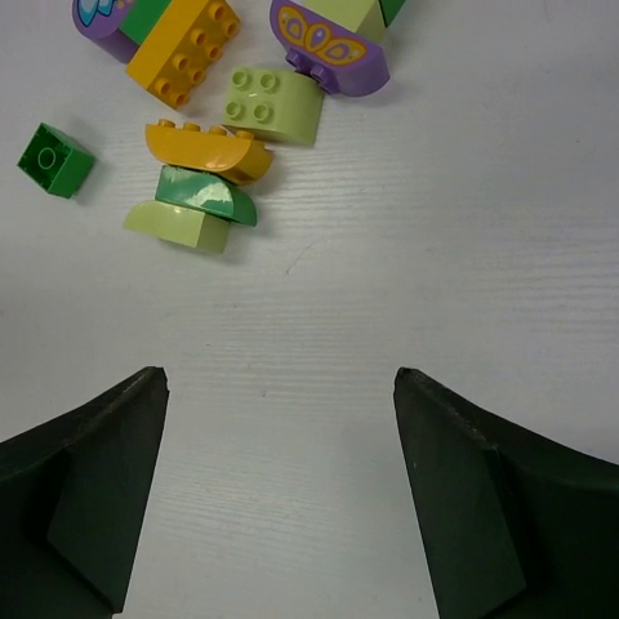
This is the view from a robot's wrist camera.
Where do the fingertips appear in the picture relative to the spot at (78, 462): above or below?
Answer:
Above.
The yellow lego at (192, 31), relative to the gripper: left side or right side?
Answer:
Left.
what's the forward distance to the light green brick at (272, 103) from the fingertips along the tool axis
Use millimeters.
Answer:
166 mm.
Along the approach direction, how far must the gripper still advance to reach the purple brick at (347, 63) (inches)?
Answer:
6.2 in.
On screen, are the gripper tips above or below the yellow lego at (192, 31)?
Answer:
Below.
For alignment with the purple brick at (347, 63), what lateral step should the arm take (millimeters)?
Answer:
Right: 31 mm.
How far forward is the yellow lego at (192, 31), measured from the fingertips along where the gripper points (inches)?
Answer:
7.9 in.
